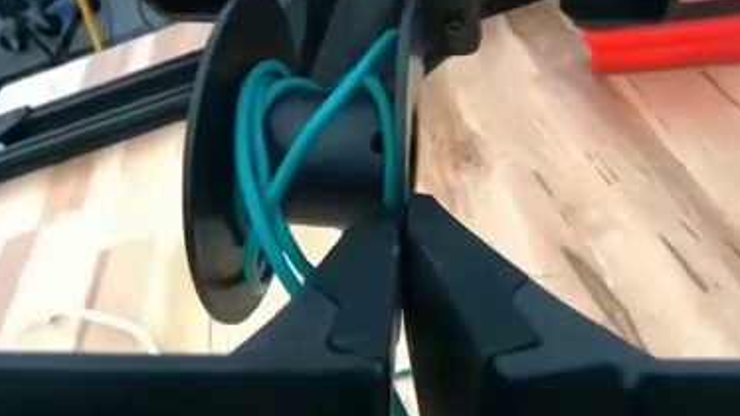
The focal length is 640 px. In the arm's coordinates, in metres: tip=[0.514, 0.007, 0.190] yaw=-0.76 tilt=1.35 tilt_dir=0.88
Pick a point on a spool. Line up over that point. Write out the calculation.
Spool: pixel (339, 131)
Where the gripper would land: below the image
Offset right in the image: about -0.009 m
Offset up in the image: about 0.023 m
Image right, in the arm's axes = (cos(yaw), sin(yaw)) = (cos(-0.76), sin(-0.76)) = (0.725, -0.689)
Image up, in the arm's axes = (-sin(yaw), cos(yaw)) = (0.689, 0.725)
Move = offset right * image right + offset up * image up = -0.009 * (0.725, -0.689) + 0.023 * (0.689, 0.725) = (0.009, 0.023) m
Goal = tip + move = (0.514, 0.007) + (0.009, 0.023) = (0.523, 0.030) m
Length of the move = sqrt(0.009^2 + 0.023^2) = 0.025 m
Lined up already (within 0.02 m)? 0.025 >= 0.02, so no
